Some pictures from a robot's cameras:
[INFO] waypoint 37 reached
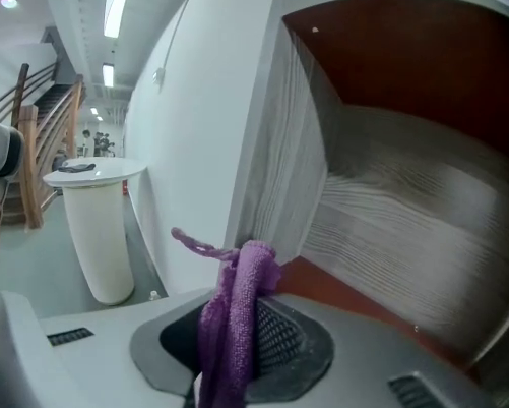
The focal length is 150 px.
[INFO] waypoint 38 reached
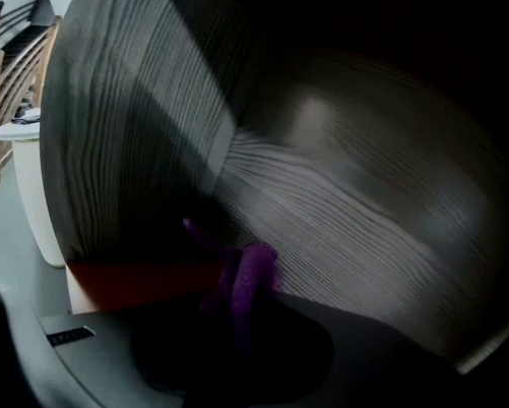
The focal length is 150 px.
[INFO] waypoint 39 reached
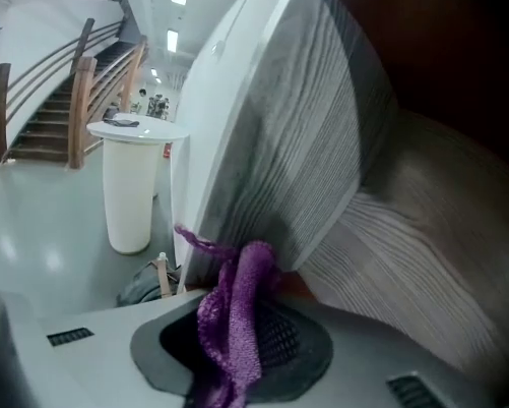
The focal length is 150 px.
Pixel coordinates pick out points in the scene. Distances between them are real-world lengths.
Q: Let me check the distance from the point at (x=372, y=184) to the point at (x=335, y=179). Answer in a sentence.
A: Going straight from the point at (x=372, y=184) to the point at (x=335, y=179) covers 51mm.
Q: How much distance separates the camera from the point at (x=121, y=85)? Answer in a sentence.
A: The range from the camera to the point at (x=121, y=85) is 1224mm.
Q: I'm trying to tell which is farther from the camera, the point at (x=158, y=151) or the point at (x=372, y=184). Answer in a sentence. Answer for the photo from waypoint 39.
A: Of the pair the point at (x=158, y=151) and the point at (x=372, y=184), the one farther out is the point at (x=158, y=151).
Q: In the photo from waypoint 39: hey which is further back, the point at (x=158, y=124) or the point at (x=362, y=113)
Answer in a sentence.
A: Between the point at (x=158, y=124) and the point at (x=362, y=113), the one lying at greater depth is the point at (x=158, y=124).
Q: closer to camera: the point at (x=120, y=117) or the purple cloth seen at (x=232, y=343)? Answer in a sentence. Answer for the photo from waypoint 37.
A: Of the purple cloth seen at (x=232, y=343) and the point at (x=120, y=117), the one nearer the lens is the purple cloth seen at (x=232, y=343).
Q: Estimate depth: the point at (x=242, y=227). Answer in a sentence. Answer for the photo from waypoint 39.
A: The point at (x=242, y=227) appears at a camera distance of 92mm.
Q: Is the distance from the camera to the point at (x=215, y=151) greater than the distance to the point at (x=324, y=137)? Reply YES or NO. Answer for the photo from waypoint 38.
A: YES
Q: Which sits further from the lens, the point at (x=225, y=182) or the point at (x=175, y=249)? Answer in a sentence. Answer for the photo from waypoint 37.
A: In terms of distance to the camera, between the point at (x=175, y=249) and the point at (x=225, y=182) the larger belongs to the point at (x=175, y=249).
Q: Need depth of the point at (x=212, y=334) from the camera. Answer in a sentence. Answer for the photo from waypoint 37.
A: The depth at the point at (x=212, y=334) is 70mm.
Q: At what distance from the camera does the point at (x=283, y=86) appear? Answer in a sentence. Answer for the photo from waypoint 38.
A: The camera is separated from the point at (x=283, y=86) by 102mm.
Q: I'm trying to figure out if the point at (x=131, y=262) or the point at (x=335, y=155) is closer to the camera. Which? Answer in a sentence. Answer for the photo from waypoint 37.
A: Of the point at (x=335, y=155) and the point at (x=131, y=262), the one nearer the lens is the point at (x=335, y=155).
